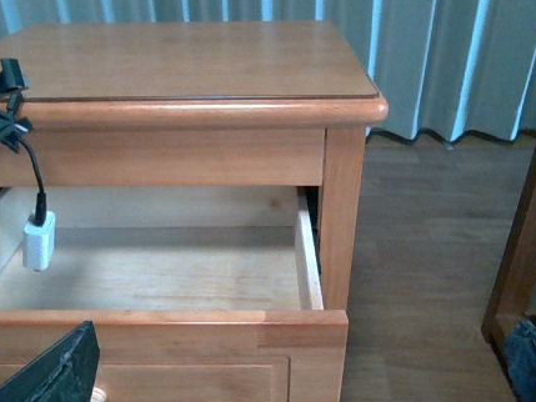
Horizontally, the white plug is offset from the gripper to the left.
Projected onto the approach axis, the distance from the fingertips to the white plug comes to 28.4 cm.
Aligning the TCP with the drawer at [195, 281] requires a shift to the left.
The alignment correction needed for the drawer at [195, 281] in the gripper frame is 7.1 cm left and 25.2 cm down.
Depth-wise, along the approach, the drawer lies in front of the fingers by 35.3 cm.
